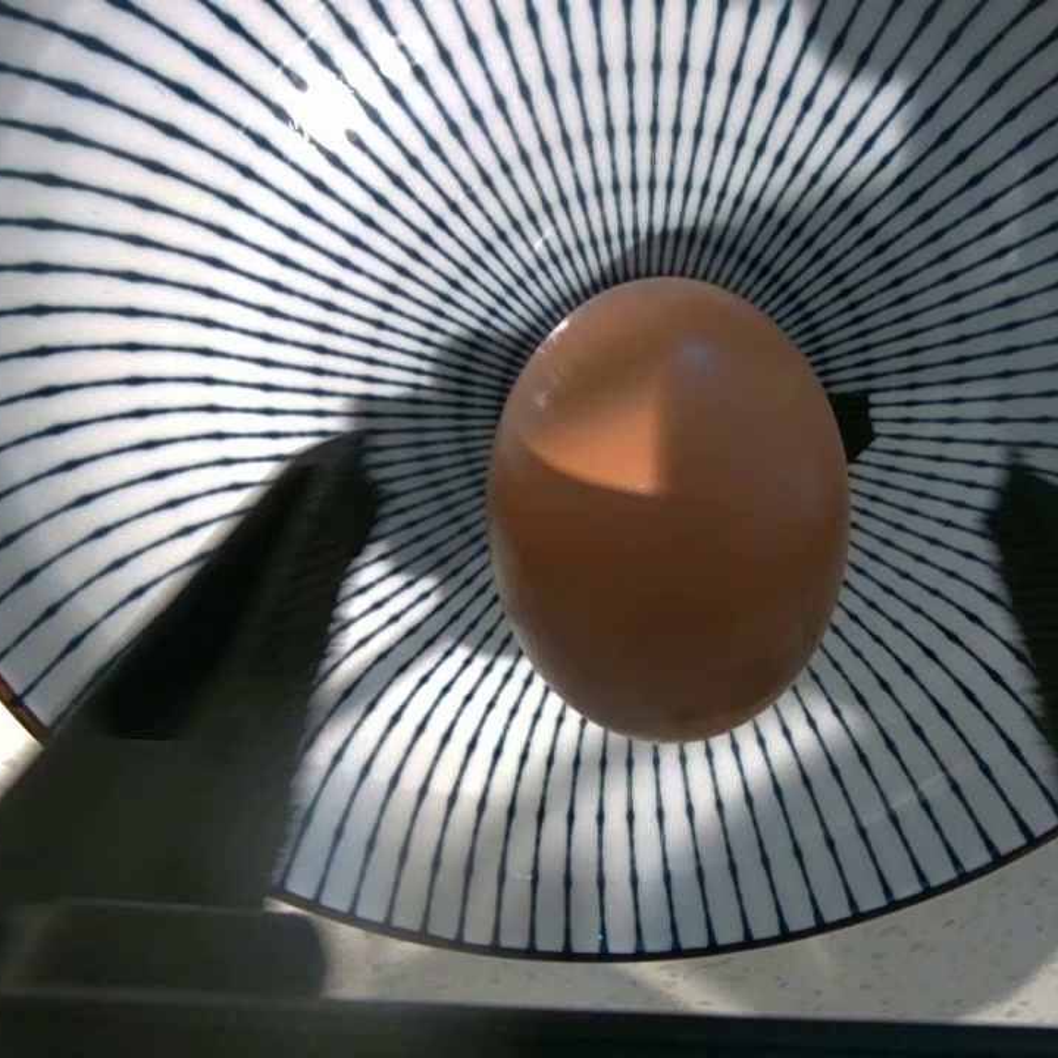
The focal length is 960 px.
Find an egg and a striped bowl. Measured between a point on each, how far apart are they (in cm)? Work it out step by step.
Egg: pixel (667, 507), depth ≈ 9.7 cm
Striped bowl: pixel (88, 219), depth ≈ 10.8 cm
Difference across the image ≈ 7.3 cm
Depth difference = 10.8 − 9.7 = 1.1 cm
Straight-line distance = √(difference across the image² + depth difference²) = √(7.3² + 1.1²) = 7.4 cm
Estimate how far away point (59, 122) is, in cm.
10.0
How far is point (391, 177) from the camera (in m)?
0.112
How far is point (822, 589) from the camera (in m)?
0.105
